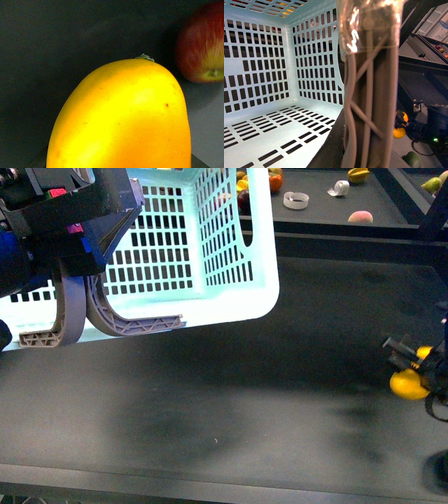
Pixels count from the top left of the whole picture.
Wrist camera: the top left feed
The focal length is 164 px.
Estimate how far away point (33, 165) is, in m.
0.069
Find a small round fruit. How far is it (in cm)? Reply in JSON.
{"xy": [201, 40], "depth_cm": 14.5}
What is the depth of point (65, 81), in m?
0.239
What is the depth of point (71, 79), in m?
0.237
